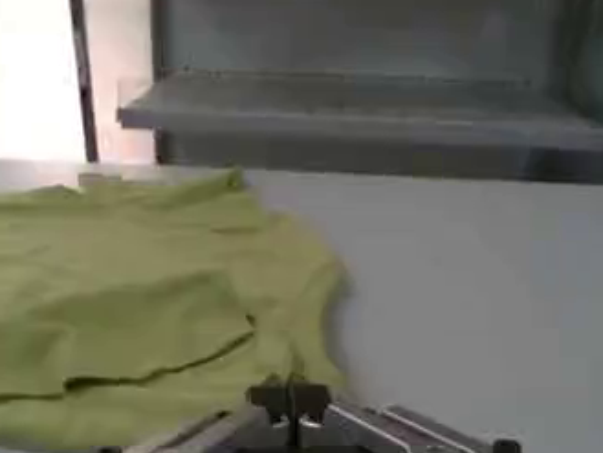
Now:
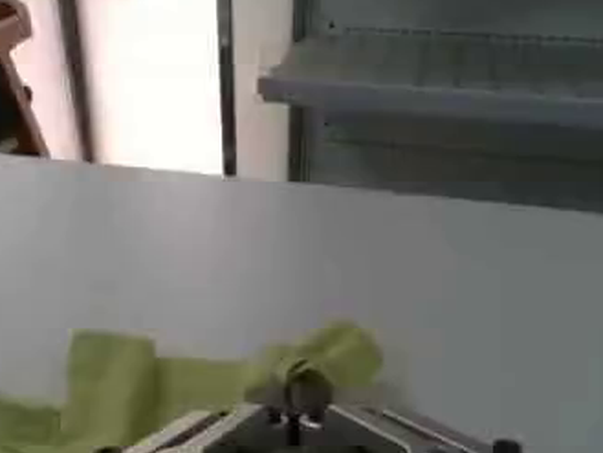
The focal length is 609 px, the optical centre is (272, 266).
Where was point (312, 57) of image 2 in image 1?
[168, 92]
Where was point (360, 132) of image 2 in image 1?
[217, 159]
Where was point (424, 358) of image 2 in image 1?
[161, 236]
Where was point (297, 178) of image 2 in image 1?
hidden
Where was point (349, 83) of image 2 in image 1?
[191, 112]
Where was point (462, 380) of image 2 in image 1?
[178, 242]
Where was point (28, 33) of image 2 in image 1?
out of view
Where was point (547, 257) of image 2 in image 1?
[260, 193]
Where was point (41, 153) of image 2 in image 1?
out of view
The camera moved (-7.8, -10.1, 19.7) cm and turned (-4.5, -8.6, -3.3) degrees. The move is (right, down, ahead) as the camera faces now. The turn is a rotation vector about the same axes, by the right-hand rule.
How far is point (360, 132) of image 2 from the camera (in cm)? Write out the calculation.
Match in image 1: (217, 159)
Lens distortion: small
With the camera's turn undone = (217, 159) rotated by (4.5, 8.6, 3.3) degrees = (316, 109)
Disparity in x = 316 - 360 = -44 px
Pixels from centre = 316 - 272 = 44 px
Depth = (focal length * move right - pixels from centre * move ahead) / disparity = (609 * (-7.8) - 44 * 19.7) / (-44) = (-4750.2 - 866.8) / (-44) = -5617 / (-44) = 127.7 cm
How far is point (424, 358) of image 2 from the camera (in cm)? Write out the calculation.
Match in image 1: (161, 236)
Lens distortion: small
With the camera's turn undone = (161, 236) rotated by (4.5, 8.6, 3.3) degrees = (256, 185)
Disparity in y = 185 - 358 = -173 px
Pixels from centre = 185 - 266 = -81 px
Depth = (focal length * move down - pixels from centre * move ahead) / disparity = (609 * (-10.1) - (-81) * 19.7) / (-173) = (-6150.9 - (-1595.7)) / (-173) = -4555.2 / (-173) = 26.3 cm
